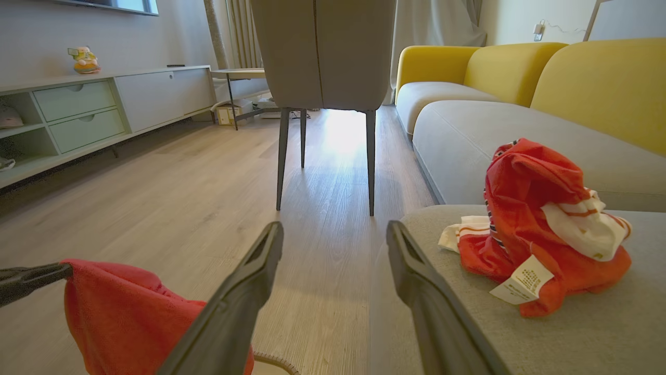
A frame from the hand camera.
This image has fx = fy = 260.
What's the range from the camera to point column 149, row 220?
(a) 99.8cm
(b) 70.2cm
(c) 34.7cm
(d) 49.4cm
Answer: (a) 99.8cm
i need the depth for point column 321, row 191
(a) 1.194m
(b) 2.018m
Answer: (a) 1.194m
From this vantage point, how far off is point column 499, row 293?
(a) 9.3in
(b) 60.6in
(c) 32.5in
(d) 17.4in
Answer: (a) 9.3in
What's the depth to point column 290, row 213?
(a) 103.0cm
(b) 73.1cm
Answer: (a) 103.0cm
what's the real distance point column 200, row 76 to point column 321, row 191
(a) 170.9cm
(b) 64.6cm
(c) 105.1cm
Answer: (a) 170.9cm
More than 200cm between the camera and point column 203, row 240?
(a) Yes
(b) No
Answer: (b) No
